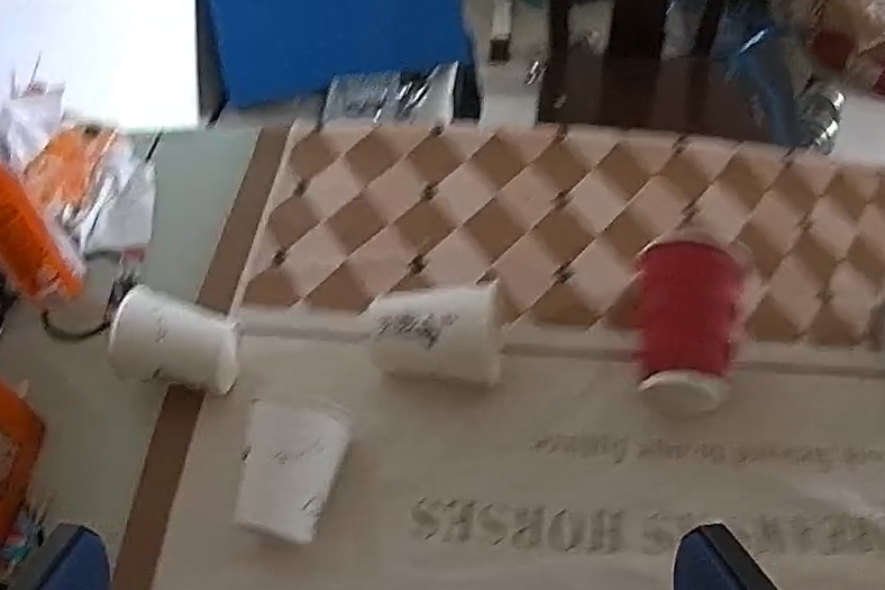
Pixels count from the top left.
To get to the red cup located at (x=691, y=278), does the white paper cup located at (x=291, y=445) need to travel up or down in the frame? up
Is the red cup located at (x=691, y=278) found to the left or right of the white paper cup located at (x=291, y=445) in this wrist-cam image? right
Is the width of the white paper cup located at (x=291, y=445) too great for fingers that open to 9 cm? no
